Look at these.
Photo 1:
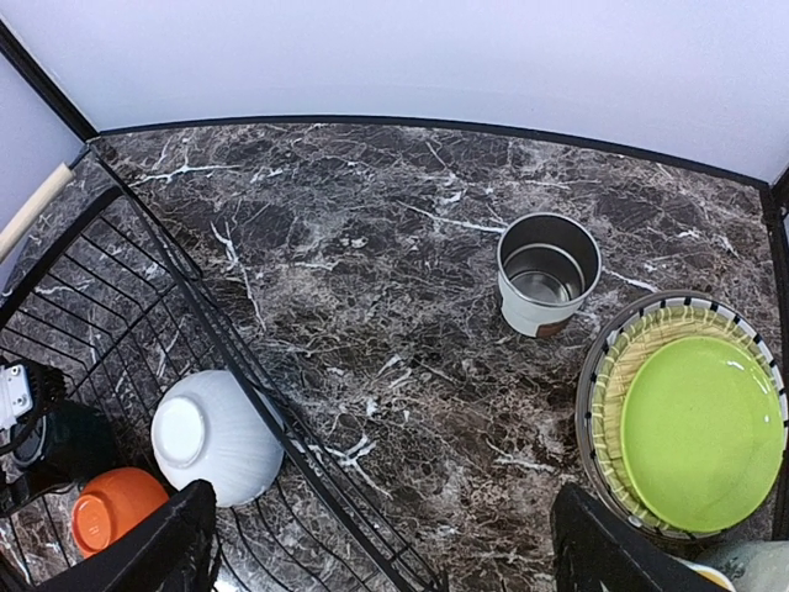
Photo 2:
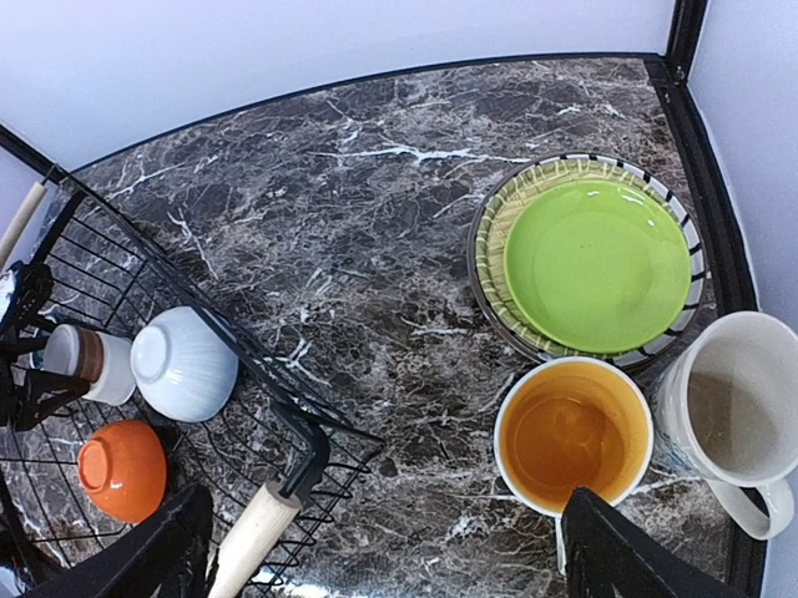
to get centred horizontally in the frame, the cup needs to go left.
